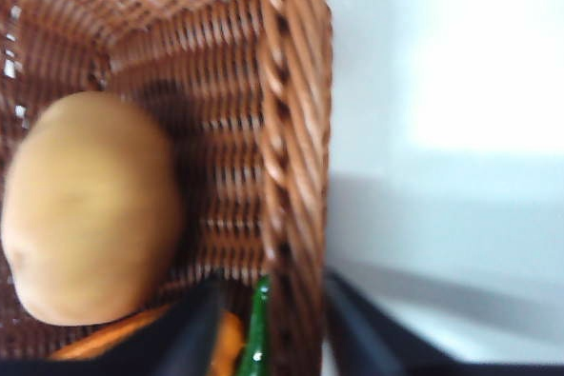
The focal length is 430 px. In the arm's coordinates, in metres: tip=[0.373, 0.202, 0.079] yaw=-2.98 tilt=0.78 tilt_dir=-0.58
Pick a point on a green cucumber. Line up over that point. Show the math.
Green cucumber: at (248, 369)
Going straight down, the gripper lands at: (276, 298)
Offset right in the image ≈ 0.009 m (measured parallel to the ground, though from here the point appears left of the landing spot)
Offset up in the image ≈ -0.013 m
Image right, in the arm's axes = (cos(yaw), sin(yaw)) = (cos(-2.98), sin(-2.98)) = (-0.987, -0.161)
Image up, in the arm's axes = (-sin(yaw), cos(yaw)) = (0.161, -0.987)
Move = offset right · image right + offset up · image up = 0.009 · (-0.987, -0.161) + (-0.013) · (0.161, -0.987) = (-0.011, 0.011) m
Target = tip + move = (0.373, 0.202) + (-0.011, 0.011) = (0.362, 0.213) m
Length of the move = √((-0.011)² + 0.011²) = 0.016 m
Lined up before moving (within 0.02 m)? 0.016 < 0.02, so yes
